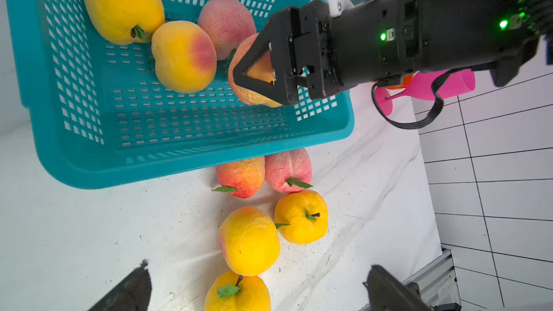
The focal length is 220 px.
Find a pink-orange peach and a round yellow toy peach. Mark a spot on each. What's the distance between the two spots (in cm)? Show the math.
Pink-orange peach: pixel (225, 18), depth ~ 27.9 cm
Round yellow toy peach: pixel (182, 47), depth ~ 24.3 cm
Gap across the image ~ 6.6 cm
Depth gap = 27.9 - 24.3 = 3.6 cm
Total distance = sqrt(gap across the image**2 + depth gap**2) = sqrt(6.6**2 + 3.6**2) = 7.5 cm
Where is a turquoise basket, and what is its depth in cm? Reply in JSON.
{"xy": [117, 130], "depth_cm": 26.2}
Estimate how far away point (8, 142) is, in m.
0.216
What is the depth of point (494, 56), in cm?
12.2
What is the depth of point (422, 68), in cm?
14.4
